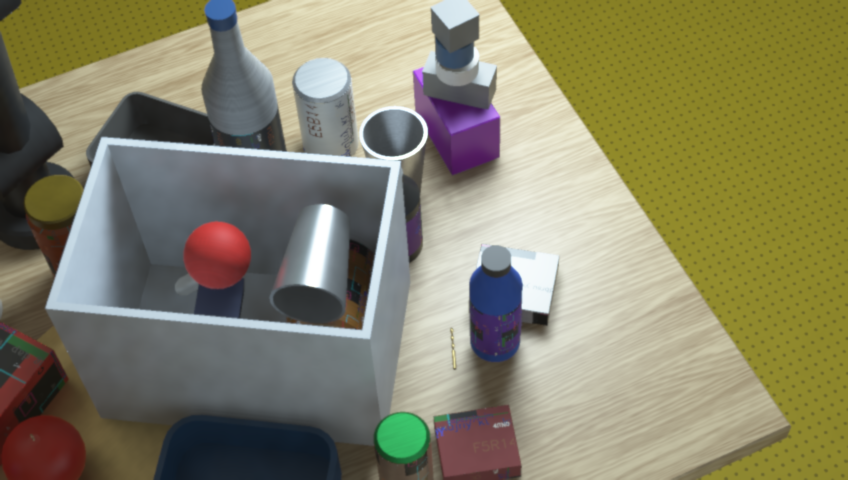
<question>What's the range from the camera to the box located at <478, 444> in m?</question>
<answer>about 1.37 m</answer>
<question>What's the range from the camera to the cup located at <314, 267> in m?</question>
<answer>about 1.29 m</answer>
<question>What's the range from the camera to the block located at <458, 129> in m?</question>
<answer>about 1.54 m</answer>
<question>What's the range from the camera to pixel <211, 232> in m?</question>
<answer>about 1.34 m</answer>
<question>What's the range from the camera to pixel <185, 317> in m?</question>
<answer>about 1.24 m</answer>
